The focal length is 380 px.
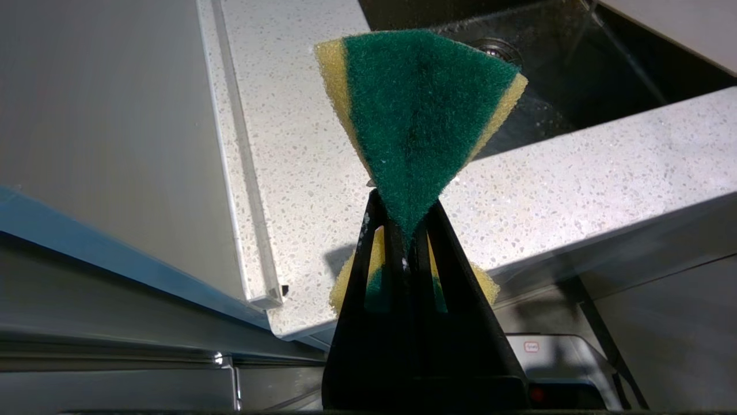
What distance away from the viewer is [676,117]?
369 mm

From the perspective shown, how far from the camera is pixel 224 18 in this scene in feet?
1.39

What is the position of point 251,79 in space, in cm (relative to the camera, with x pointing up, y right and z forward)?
(14.1, -12.4, 39.6)

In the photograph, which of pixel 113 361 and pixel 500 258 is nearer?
pixel 113 361

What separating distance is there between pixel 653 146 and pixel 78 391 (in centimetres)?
46.5

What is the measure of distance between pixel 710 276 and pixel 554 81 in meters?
0.42

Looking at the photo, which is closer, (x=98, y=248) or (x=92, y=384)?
(x=98, y=248)

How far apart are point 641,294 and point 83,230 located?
3.092 ft

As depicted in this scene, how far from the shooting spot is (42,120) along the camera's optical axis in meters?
0.11

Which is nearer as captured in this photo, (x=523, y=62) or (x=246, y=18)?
(x=246, y=18)

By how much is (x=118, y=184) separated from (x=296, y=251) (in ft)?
0.60

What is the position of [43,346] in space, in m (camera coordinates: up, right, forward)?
(-0.053, -0.129, 0.148)

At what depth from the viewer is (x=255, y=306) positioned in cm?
27.0

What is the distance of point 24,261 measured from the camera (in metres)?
0.14

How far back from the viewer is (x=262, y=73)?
399 millimetres

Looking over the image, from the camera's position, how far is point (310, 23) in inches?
16.89

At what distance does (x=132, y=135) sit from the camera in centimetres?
16.8

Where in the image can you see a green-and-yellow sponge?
[420,114]
